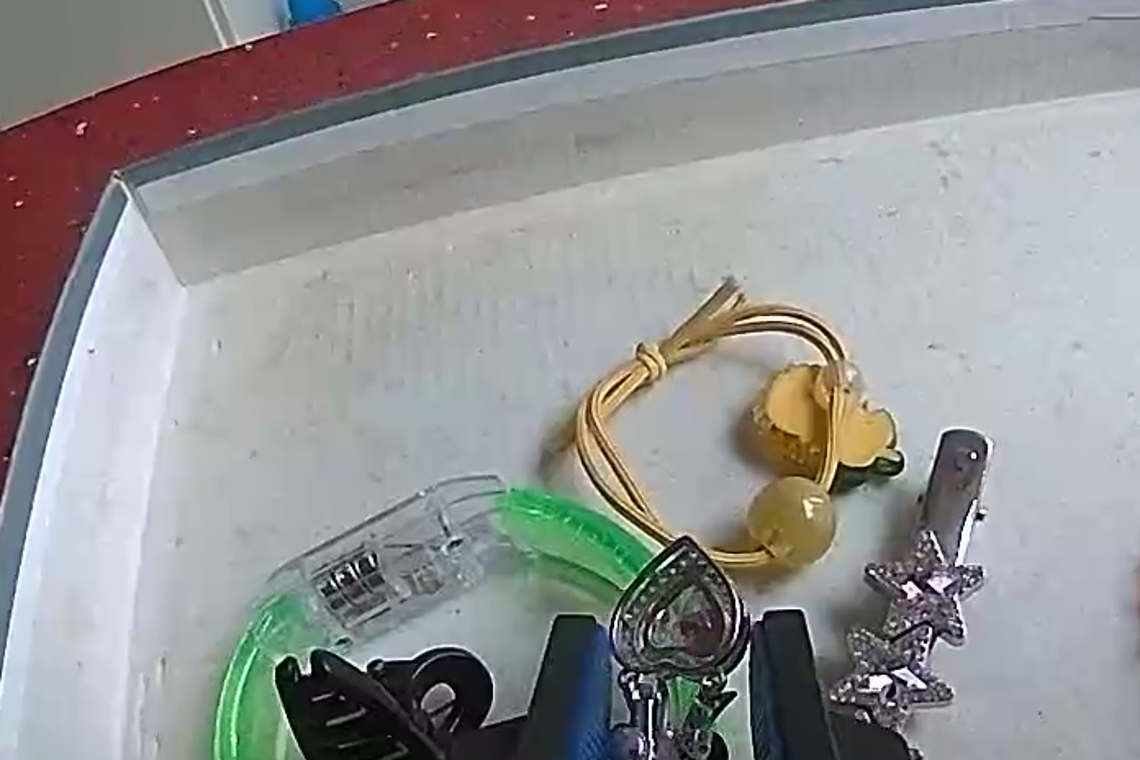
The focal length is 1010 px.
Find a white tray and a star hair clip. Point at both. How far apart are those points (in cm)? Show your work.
White tray: at (1031, 184), depth ≈ 20.7 cm
Star hair clip: at (885, 680), depth ≈ 13.5 cm
Difference across the image ≈ 9.7 cm
Depth difference = 20.7 - 13.5 = 7.2 cm
Total distance = sqrt(difference across the image^2 + depth difference^2) = sqrt(9.7^2 + 7.2^2) = 12.1 cm
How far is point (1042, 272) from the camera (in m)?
0.190
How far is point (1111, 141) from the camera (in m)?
0.214
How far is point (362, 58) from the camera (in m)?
0.283
